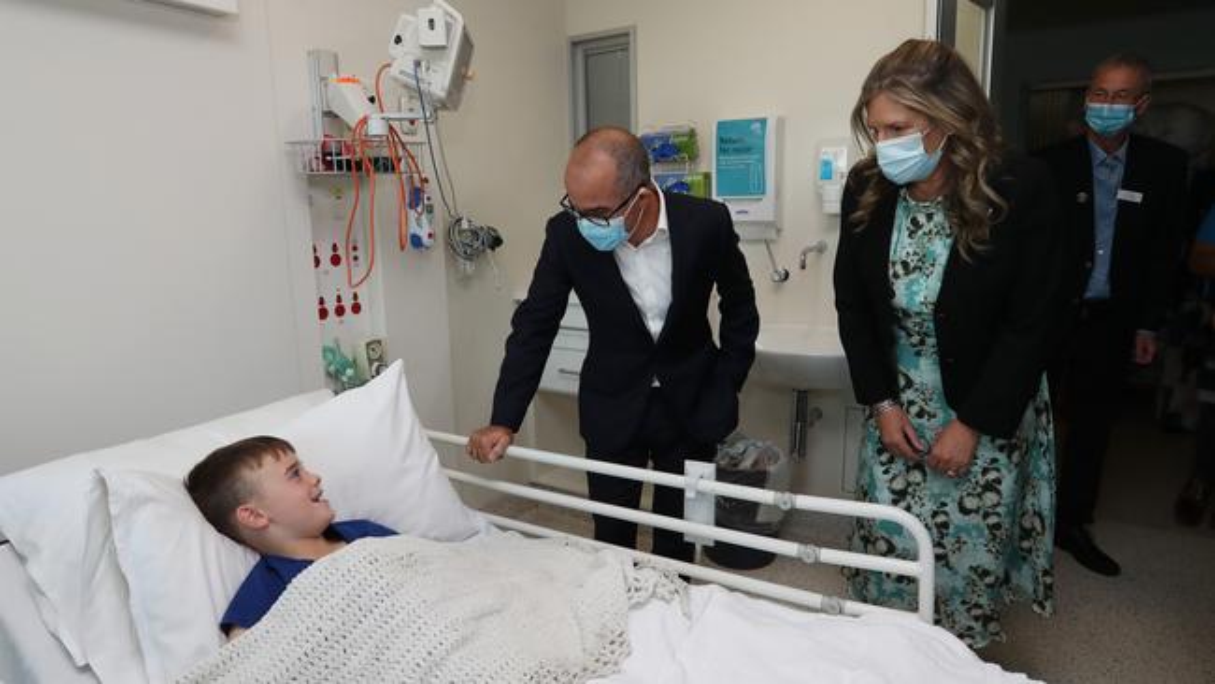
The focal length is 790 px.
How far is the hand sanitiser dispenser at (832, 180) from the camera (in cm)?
281.6
